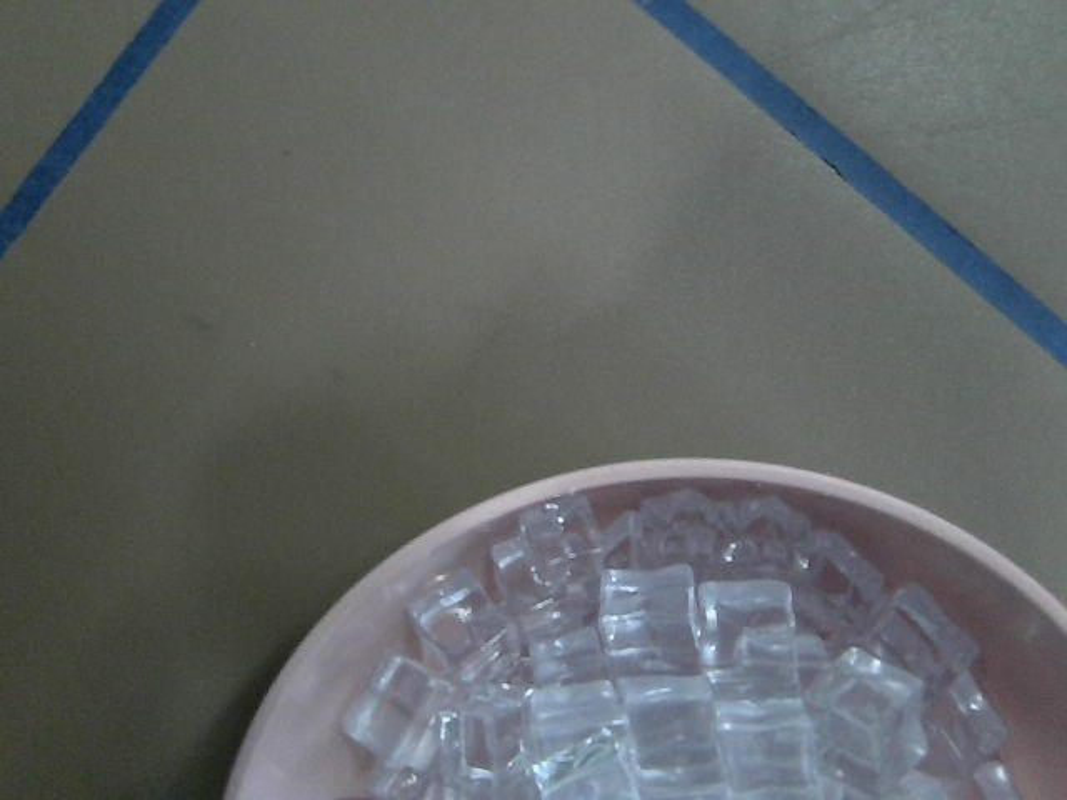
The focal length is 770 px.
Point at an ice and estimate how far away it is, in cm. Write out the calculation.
Location: (646, 607)
Opposite edges: (644, 572), (650, 673)
Apparent span = sqrt((650 - 644)^2 + (673 - 572)^2) = 101 px
Actual span: about 2.5 cm
Depth = focal length * actual span / apparent span = 770 * 2.5 / 101 = 19.1 cm
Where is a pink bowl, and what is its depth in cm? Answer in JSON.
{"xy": [297, 757], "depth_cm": 18.5}
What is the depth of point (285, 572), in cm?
25.7
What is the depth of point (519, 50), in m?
0.24
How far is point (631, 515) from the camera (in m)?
0.21
